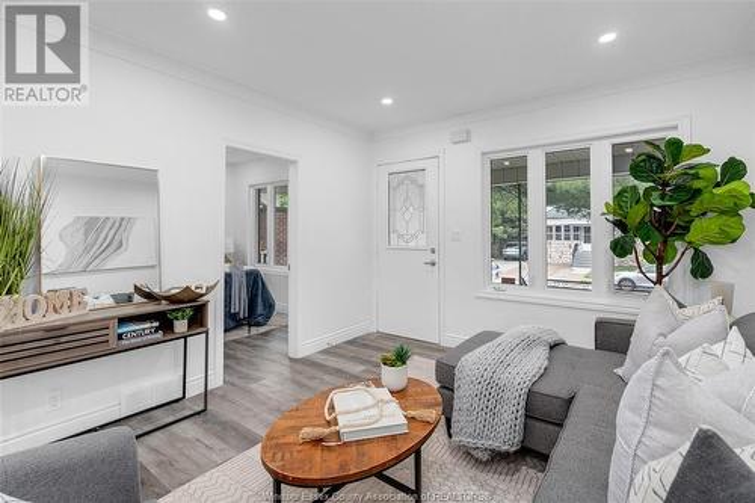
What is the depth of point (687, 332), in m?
1.670
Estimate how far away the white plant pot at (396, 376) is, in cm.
186.8
